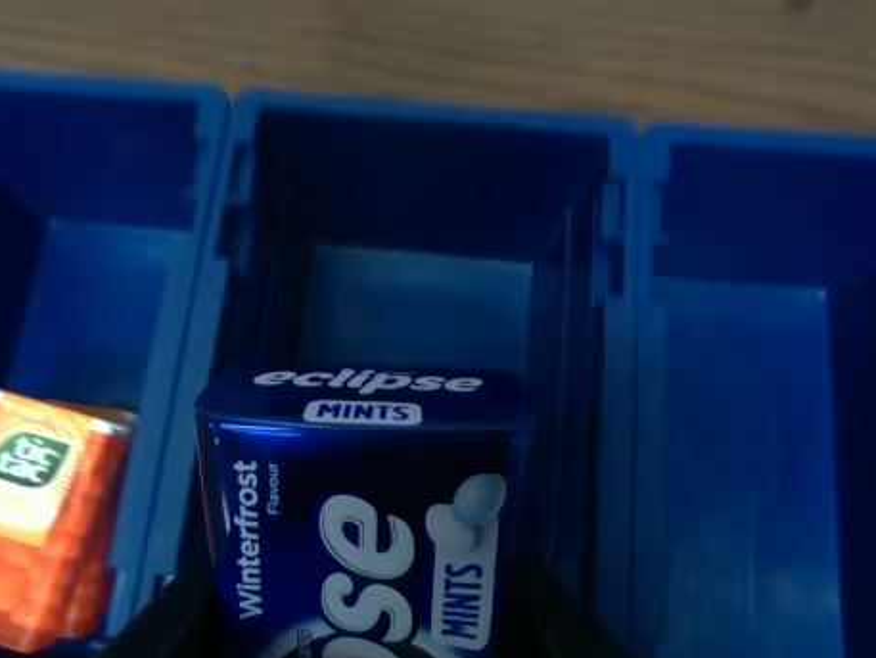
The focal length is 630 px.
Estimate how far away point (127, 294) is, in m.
0.23
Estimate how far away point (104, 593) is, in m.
0.18
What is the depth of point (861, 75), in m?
0.25
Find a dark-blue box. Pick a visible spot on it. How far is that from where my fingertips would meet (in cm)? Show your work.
Where the fingertips would meet: pixel (391, 544), depth: about 9.9 cm
Dark-blue box: pixel (363, 518), depth: about 7.0 cm
Ahead = object depth - fingertip depth = 7.0 - 9.9 = -2.9 cm
Right of the fingertips: about -0.3 cm
Down from the fingertips: about -1.2 cm
Straight-line distance = sqrt(ahead^2 + right^2 + down^2) = sqrt((-2.9)^2 + (-0.3)^2 + (-1.2)^2) = 3.2 cm
